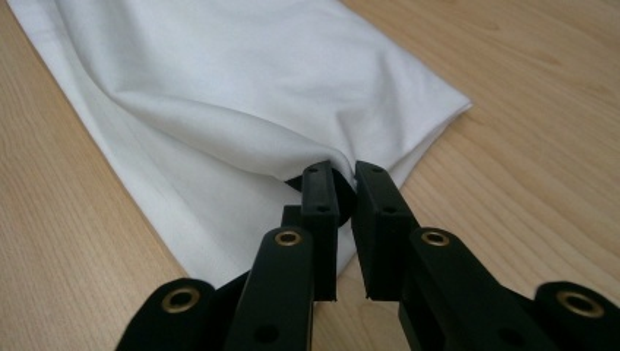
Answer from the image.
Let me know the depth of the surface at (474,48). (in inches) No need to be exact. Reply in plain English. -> The surface at (474,48) lies at roughly 9in from the camera.
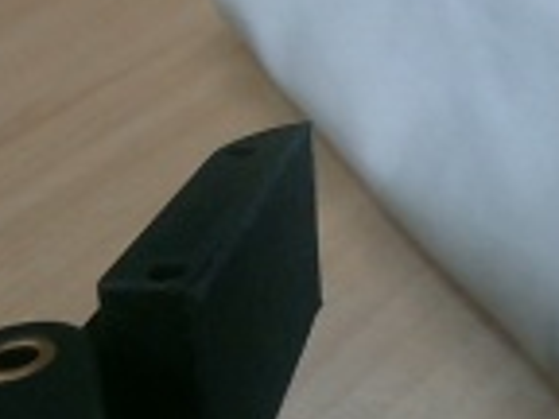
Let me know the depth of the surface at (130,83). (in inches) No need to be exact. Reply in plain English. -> The surface at (130,83) lies at roughly 8in from the camera.
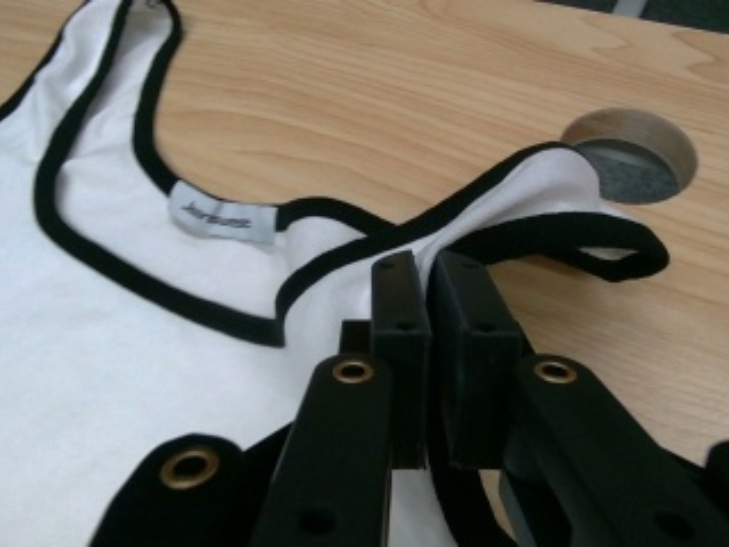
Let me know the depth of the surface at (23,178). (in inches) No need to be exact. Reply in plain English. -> The surface at (23,178) lies at roughly 9in from the camera.
